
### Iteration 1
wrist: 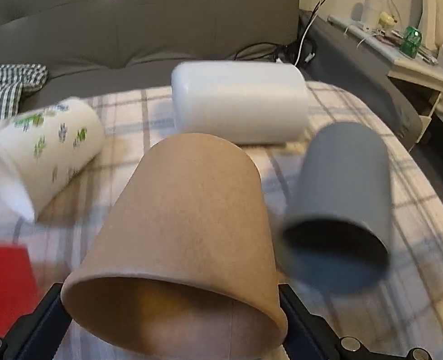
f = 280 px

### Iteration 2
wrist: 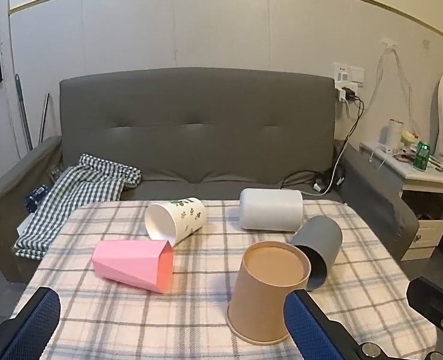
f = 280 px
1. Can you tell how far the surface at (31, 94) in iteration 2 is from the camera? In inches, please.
41.9 inches
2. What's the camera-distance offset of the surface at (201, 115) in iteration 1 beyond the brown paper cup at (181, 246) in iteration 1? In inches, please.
4.8 inches
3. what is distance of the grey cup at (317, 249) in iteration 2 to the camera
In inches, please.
12.9 inches
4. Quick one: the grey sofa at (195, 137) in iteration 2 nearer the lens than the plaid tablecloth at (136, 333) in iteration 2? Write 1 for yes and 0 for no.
0
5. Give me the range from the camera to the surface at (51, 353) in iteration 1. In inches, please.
2.7 inches
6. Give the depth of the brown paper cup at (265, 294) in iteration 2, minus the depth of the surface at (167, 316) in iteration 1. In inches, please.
4.8 inches
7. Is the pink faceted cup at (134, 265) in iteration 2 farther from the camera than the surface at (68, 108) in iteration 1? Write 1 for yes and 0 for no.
1
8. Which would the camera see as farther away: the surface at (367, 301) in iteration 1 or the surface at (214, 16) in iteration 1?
the surface at (214, 16) in iteration 1
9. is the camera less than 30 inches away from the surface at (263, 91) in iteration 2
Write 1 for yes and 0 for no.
0
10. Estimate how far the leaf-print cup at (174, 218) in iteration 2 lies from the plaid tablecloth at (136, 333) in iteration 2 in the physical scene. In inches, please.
6.7 inches
